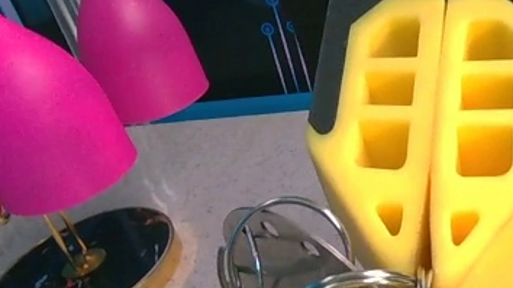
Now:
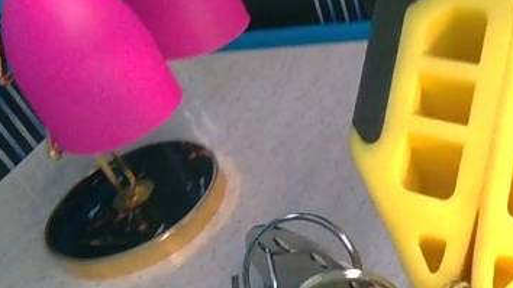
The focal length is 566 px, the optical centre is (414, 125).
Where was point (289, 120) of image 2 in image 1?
[248, 186]
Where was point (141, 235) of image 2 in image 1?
out of view
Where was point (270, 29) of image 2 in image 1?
[232, 99]
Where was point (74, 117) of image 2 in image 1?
[24, 177]
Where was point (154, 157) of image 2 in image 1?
[108, 224]
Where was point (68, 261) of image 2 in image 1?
out of view
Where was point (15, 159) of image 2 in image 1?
out of view
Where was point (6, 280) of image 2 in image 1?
out of view
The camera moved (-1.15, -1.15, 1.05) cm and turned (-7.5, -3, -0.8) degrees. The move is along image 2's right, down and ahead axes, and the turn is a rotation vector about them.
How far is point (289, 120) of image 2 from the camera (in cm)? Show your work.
Match in image 1: (248, 186)
Lens distortion: small
Without the rotation = (248, 186) rotated by (7.5, 3, 0.8) degrees = (280, 109)
Parallax in y = 109 - 120 = -11 px
Pixels from centre = 109 - 125 = -16 px
Depth = (focal length · move down - pixels from centre · move ahead) / parallax = (566 · (-1.15) - (-16) · 1.05) / (-11) = (-650.9 - (-16.8)) / (-11) = -634.1 / (-11) = 57.6 cm
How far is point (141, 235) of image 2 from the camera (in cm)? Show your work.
Match in image 1: out of view, so can't triangulate
Estimated depth ≈ 45.7 cm
